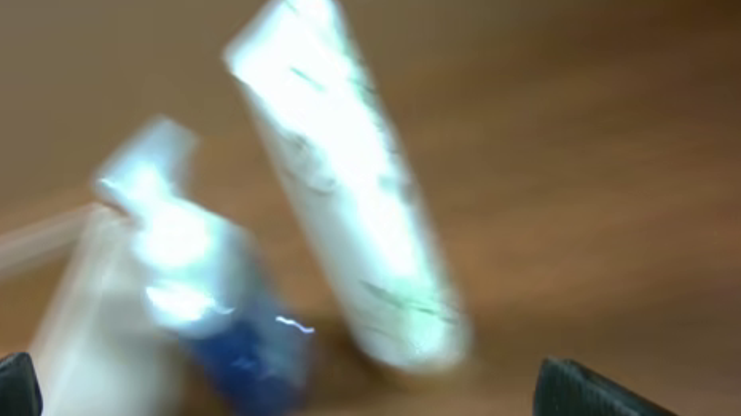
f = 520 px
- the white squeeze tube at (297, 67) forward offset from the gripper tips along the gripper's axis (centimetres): 13
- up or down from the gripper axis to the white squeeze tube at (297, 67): up
